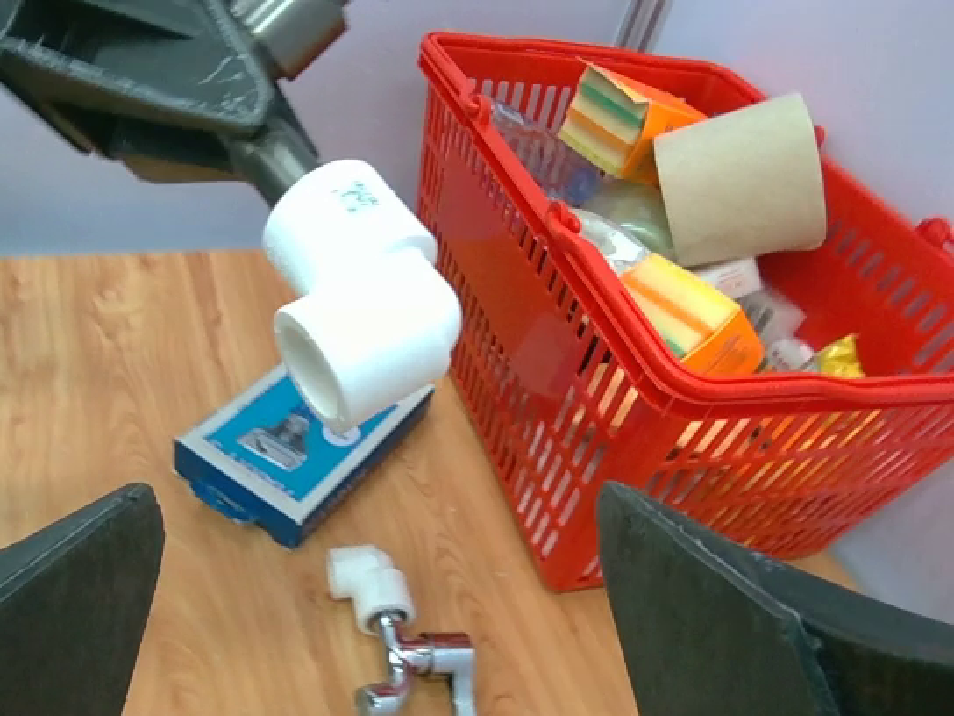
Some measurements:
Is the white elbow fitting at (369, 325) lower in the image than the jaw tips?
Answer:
no
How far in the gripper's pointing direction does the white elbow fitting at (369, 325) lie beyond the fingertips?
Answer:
4.9 centimetres
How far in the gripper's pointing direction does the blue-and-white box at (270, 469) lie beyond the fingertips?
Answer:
23.4 centimetres
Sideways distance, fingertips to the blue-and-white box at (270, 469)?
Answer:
7.6 centimetres left
